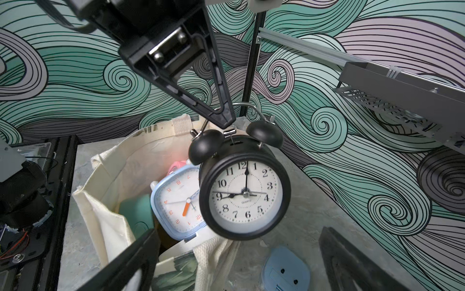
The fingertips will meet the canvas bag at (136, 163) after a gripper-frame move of 17.8 cm left, 6.7 cm down and 17.7 cm forward.
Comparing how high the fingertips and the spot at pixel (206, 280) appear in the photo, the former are higher.
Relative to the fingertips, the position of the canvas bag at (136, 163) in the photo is higher.
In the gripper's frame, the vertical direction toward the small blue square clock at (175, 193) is down.
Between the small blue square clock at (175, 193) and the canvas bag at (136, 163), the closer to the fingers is the small blue square clock.
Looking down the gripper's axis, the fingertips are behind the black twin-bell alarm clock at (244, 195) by 5.3 cm.
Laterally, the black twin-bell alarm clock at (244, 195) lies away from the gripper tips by 0.6 cm right.
